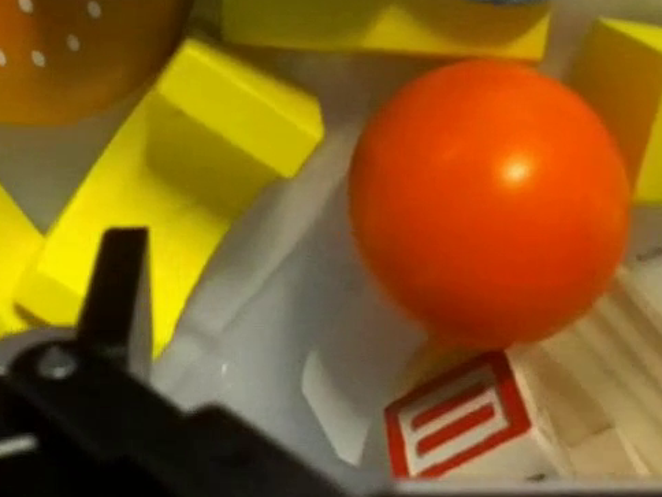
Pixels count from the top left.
The width of the orange ball is 5 cm.
The distance from the camera to the orange ball comes out to 16 cm.
